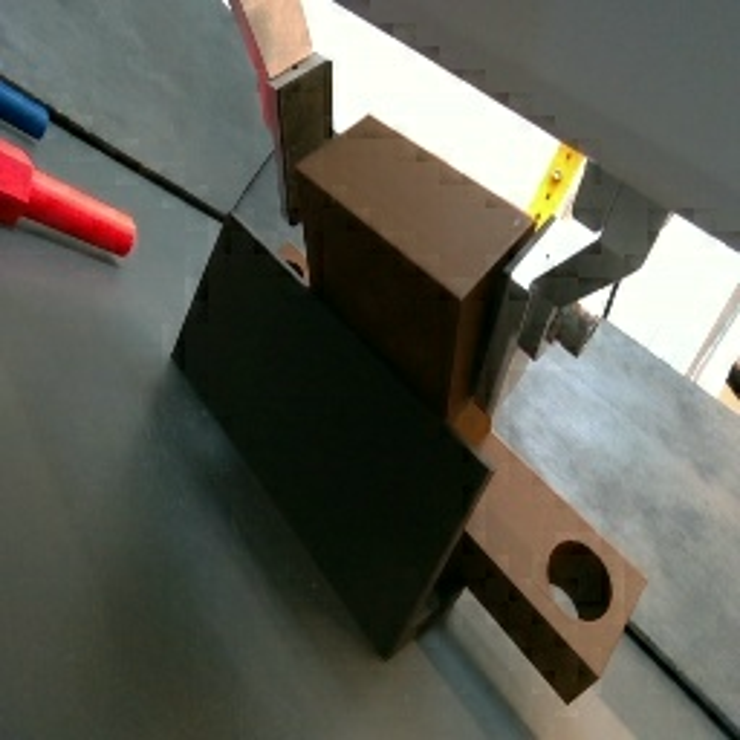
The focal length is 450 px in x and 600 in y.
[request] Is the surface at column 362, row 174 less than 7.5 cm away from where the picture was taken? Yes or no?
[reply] no
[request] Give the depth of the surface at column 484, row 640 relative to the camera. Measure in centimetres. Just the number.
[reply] 16.4
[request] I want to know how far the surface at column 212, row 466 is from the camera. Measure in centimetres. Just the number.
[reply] 13.9
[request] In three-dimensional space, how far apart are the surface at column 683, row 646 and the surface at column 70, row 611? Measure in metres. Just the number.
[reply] 0.338
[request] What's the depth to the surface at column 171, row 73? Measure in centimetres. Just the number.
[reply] 44.9
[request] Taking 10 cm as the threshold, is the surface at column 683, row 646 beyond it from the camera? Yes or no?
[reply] yes
